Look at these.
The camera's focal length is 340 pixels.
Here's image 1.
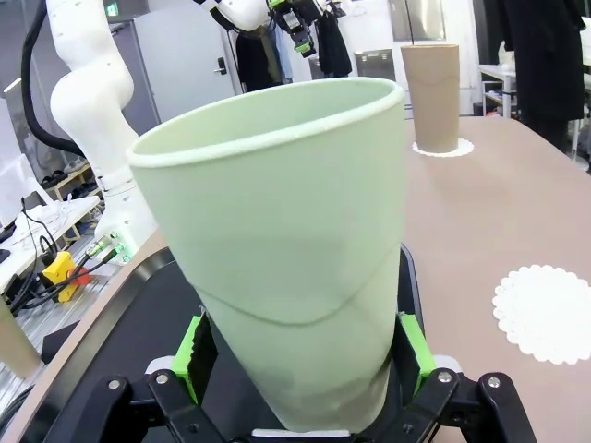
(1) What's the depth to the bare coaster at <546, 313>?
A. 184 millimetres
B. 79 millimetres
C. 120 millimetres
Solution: A
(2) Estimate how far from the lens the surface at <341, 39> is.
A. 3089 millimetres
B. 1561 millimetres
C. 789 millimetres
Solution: A
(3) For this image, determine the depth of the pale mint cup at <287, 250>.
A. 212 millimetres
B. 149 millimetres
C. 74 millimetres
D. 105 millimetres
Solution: C
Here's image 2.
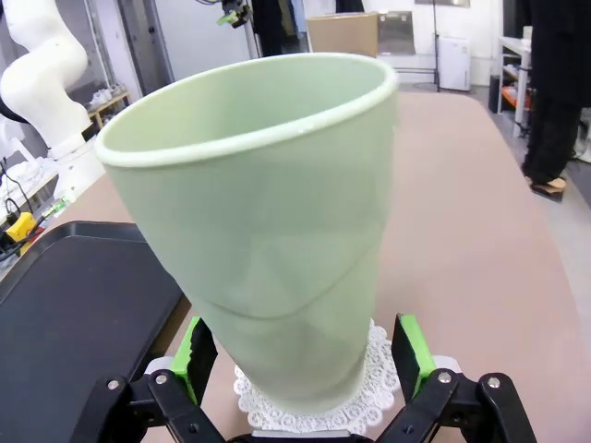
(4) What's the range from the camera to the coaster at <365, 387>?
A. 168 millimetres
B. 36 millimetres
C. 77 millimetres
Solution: A
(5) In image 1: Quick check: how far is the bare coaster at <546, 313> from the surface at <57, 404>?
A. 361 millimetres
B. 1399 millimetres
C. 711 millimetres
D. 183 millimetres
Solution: A
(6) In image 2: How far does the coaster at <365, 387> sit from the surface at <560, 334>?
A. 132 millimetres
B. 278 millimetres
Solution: A
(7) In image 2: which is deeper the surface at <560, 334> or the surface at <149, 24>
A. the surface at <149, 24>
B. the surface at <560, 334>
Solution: A
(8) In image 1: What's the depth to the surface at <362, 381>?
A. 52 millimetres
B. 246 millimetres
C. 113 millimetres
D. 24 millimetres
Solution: C
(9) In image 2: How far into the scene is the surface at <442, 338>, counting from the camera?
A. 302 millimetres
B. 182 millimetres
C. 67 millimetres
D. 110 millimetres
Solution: B
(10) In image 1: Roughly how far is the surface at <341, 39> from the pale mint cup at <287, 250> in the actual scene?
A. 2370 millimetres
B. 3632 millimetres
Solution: B
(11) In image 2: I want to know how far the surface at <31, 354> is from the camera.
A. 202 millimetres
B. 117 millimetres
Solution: A
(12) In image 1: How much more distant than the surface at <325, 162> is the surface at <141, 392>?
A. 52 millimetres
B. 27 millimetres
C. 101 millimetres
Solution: B
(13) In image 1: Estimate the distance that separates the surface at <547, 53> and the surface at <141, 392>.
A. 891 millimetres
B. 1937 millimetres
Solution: B
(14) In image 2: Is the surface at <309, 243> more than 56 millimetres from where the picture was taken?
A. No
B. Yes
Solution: B
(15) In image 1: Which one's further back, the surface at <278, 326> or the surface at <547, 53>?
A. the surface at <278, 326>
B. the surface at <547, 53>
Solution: B
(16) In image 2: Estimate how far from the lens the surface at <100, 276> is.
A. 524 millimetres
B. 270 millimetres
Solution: B
